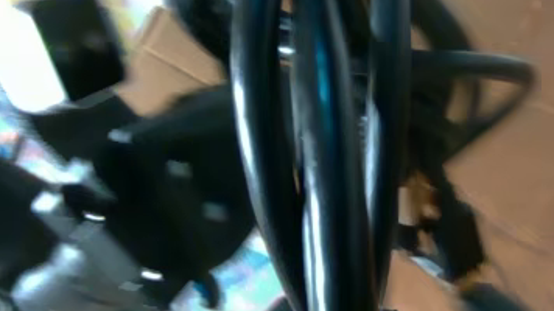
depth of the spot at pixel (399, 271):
92 cm
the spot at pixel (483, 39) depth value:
95 cm
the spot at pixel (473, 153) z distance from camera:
87 cm
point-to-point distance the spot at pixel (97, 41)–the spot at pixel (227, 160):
8 cm
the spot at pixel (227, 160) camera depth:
20 cm
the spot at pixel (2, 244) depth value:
24 cm
